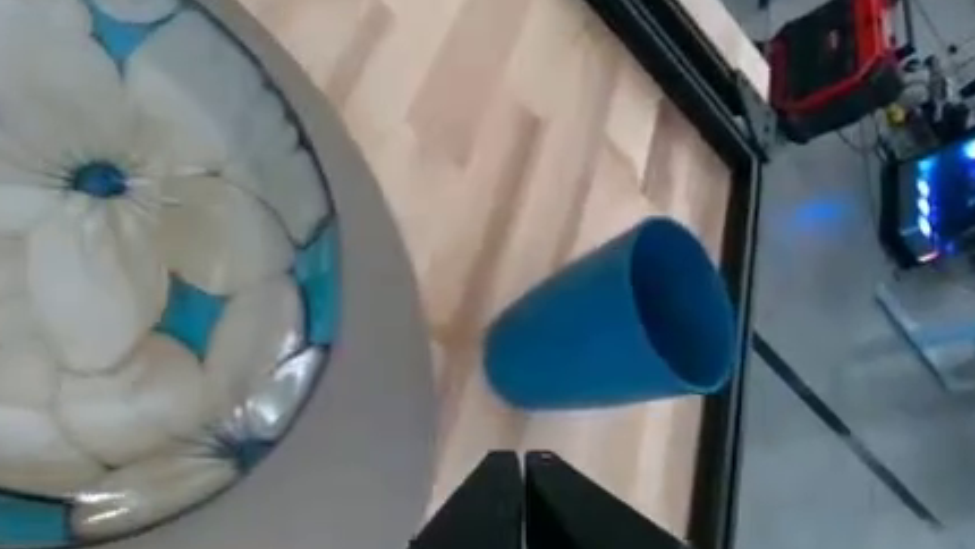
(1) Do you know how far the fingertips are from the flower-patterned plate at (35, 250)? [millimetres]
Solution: 204
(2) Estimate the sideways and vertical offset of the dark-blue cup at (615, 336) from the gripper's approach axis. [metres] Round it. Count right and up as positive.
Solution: [0.06, -0.04]
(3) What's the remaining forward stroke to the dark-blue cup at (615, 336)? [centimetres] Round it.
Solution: 20
